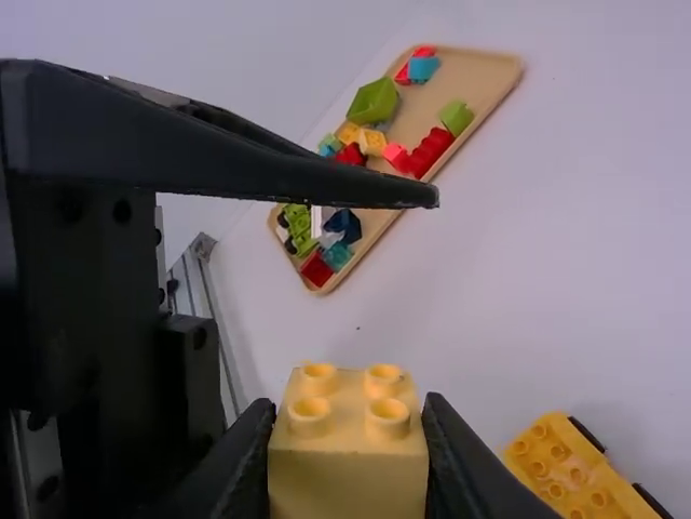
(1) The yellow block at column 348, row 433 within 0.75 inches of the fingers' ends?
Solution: yes
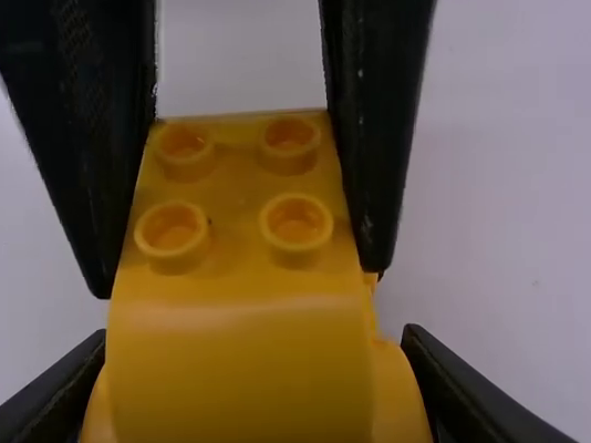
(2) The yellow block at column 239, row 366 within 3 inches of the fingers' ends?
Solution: yes
